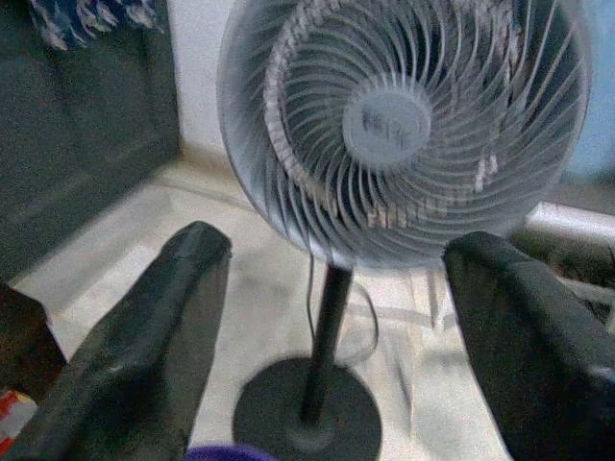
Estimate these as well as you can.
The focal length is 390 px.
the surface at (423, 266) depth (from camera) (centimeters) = 32.0
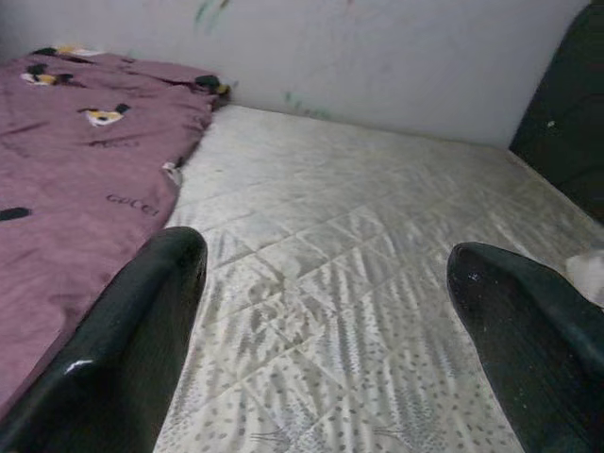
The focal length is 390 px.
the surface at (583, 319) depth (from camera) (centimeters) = 6.2
